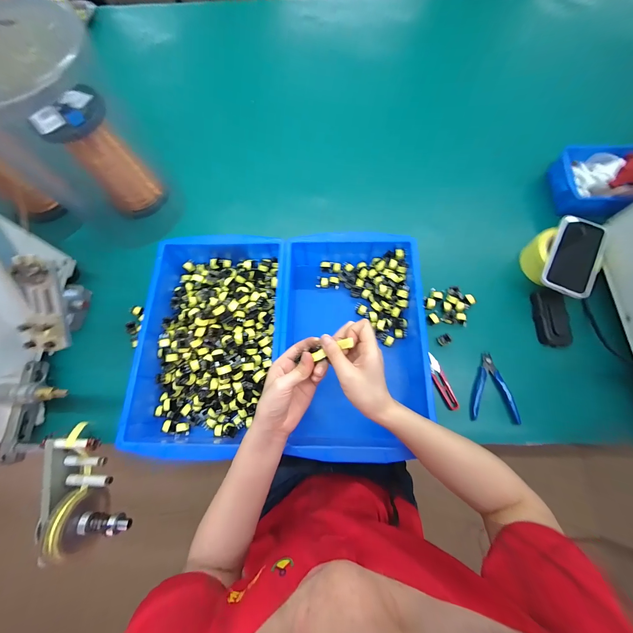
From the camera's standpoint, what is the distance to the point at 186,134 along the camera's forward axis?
3.299 feet

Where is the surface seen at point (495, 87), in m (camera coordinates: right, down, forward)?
(0.488, -0.624, 0.750)

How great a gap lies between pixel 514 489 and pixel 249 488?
0.322 m

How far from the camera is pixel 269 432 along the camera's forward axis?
0.341 m

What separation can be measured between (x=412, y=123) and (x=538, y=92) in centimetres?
34.6

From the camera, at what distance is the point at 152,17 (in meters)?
0.816

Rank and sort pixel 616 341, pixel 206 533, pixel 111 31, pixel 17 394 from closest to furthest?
1. pixel 206 533
2. pixel 17 394
3. pixel 616 341
4. pixel 111 31

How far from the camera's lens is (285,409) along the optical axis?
336 mm

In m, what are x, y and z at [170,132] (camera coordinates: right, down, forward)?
(-0.518, -0.652, 0.977)

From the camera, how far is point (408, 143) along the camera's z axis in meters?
0.948

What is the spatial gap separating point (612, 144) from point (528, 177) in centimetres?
15.3

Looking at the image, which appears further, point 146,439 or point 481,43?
point 481,43

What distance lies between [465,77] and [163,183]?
100.7 centimetres

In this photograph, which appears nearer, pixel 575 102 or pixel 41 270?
pixel 41 270

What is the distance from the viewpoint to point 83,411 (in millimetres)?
538

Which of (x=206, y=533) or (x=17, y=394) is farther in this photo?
(x=17, y=394)

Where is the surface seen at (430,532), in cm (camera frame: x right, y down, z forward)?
(27.0, 51.2, 65.3)

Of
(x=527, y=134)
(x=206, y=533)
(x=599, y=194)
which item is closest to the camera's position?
(x=206, y=533)

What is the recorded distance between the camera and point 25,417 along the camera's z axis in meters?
0.458

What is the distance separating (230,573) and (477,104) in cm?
118.3

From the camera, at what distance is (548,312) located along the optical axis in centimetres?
48.9

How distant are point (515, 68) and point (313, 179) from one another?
657 millimetres

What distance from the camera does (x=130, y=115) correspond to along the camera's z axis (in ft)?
2.880
